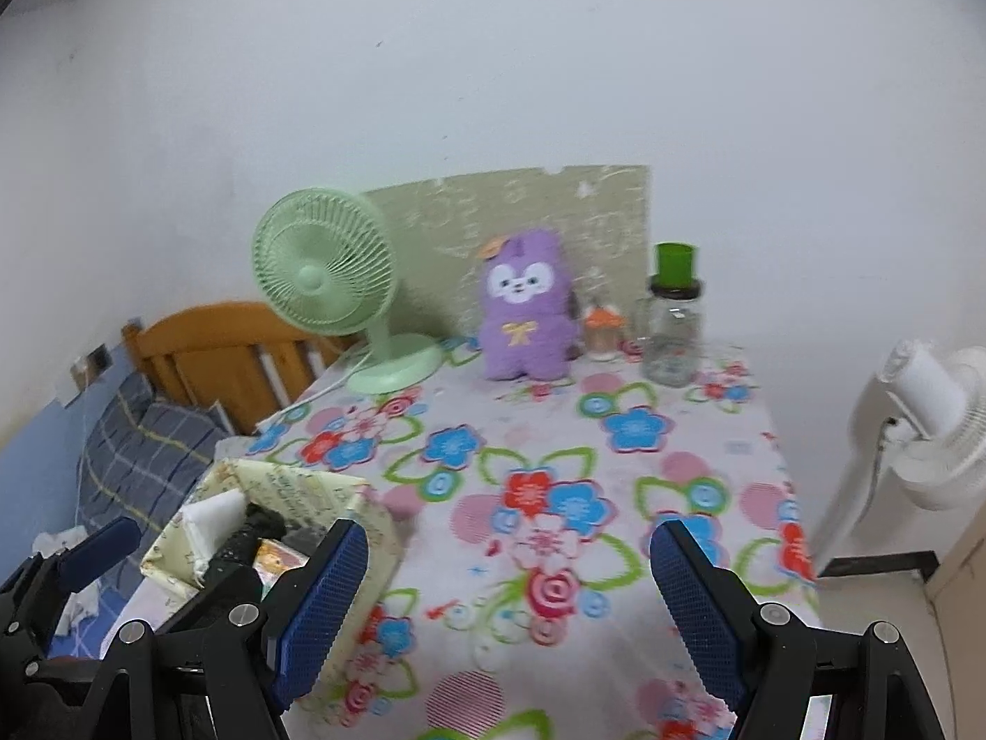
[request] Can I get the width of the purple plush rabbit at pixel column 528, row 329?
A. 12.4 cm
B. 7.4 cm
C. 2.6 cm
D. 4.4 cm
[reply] A
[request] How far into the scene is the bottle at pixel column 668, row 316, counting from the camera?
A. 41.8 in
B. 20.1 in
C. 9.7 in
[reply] B
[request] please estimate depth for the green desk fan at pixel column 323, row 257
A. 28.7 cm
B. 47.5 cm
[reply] B
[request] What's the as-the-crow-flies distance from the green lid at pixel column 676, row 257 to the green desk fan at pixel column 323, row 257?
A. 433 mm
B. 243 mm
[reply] A
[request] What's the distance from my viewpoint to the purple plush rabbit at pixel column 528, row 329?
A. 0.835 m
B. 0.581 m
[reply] B
